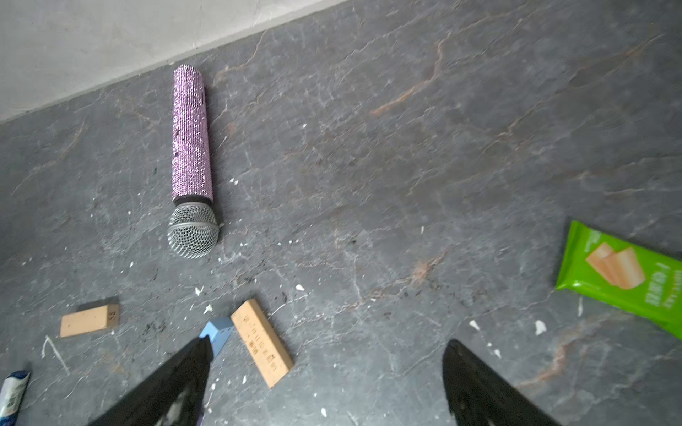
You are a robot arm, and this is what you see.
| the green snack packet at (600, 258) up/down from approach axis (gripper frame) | 2.2 centimeters down. |
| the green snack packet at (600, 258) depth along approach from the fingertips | 8.3 centimeters. |
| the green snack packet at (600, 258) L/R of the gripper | Right. |
